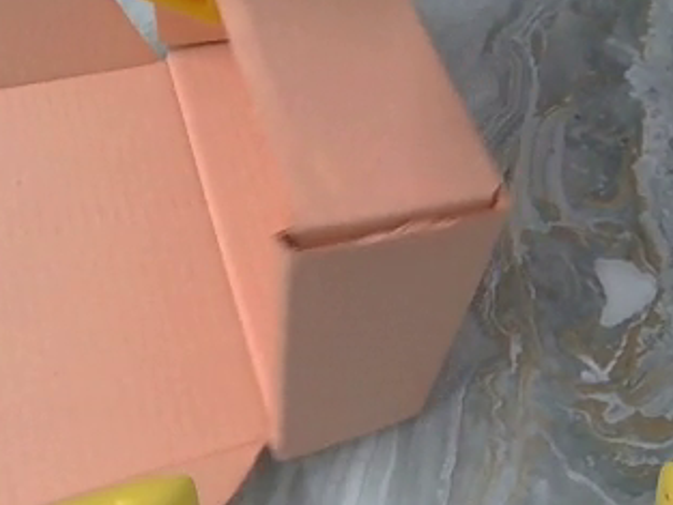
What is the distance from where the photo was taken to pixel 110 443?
0.216 metres

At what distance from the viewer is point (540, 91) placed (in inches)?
10.91

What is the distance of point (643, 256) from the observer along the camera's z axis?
247 millimetres

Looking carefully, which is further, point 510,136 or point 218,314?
point 510,136

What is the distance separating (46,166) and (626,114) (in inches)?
7.11

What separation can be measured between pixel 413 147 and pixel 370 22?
31 millimetres

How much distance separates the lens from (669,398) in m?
0.228

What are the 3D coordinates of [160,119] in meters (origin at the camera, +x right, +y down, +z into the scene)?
(-0.054, -0.042, 0.264)

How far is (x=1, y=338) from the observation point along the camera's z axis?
22.0cm

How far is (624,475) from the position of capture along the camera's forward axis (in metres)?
0.221

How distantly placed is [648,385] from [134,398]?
13.8 centimetres

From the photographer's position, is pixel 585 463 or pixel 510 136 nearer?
pixel 585 463

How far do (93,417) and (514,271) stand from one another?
4.86 inches

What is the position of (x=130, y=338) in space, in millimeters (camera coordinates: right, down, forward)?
(-53, 22, 228)

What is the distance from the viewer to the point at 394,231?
143 millimetres

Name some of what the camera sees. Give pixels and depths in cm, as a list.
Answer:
- flat panel (7, 321): 22.2 cm

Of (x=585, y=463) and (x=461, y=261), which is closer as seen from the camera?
(x=461, y=261)

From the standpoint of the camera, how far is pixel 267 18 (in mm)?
163
